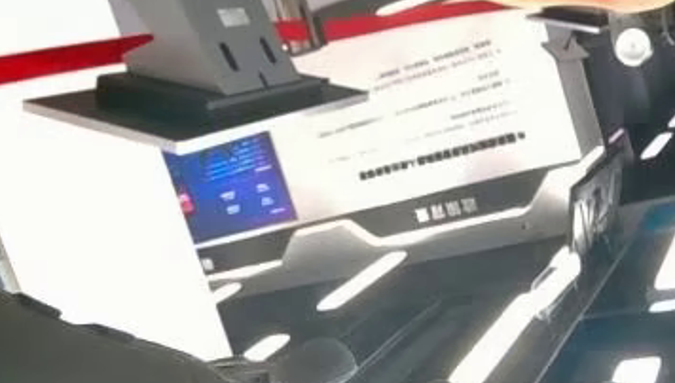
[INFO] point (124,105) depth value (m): 1.28
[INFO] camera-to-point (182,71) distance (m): 1.32
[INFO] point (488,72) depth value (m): 4.99
